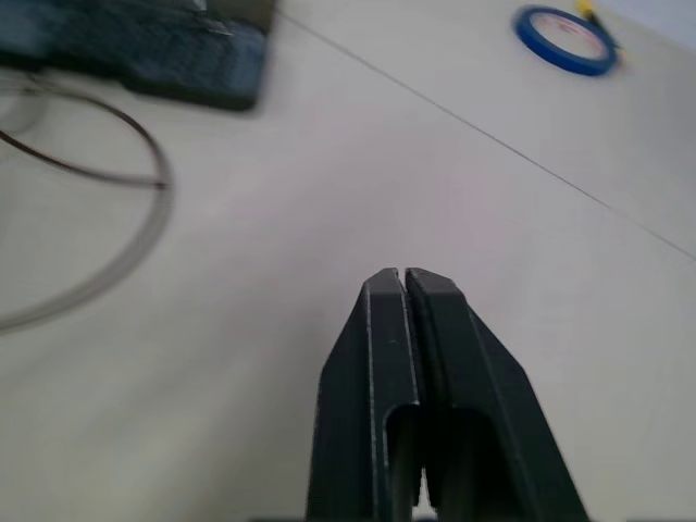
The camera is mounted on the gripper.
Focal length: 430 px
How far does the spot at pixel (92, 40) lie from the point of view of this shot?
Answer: Roughly 24.2 centimetres
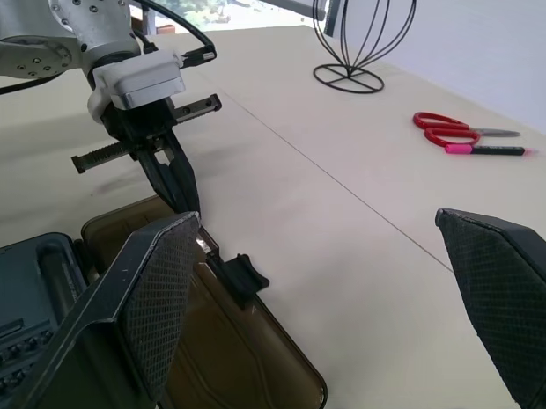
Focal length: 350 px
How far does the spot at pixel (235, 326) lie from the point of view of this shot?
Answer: Roughly 22.9 centimetres
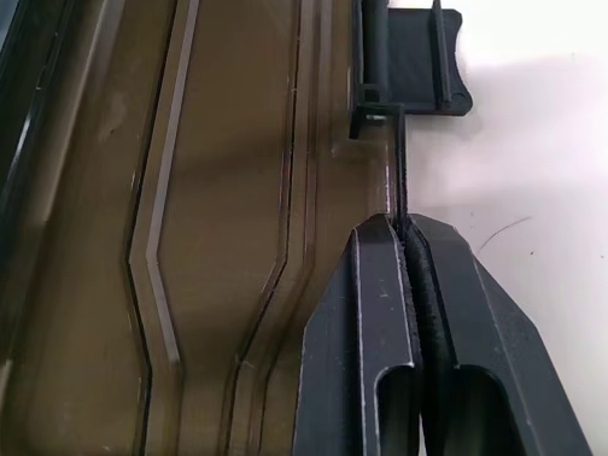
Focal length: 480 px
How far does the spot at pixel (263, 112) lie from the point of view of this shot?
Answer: Roughly 11.5 centimetres
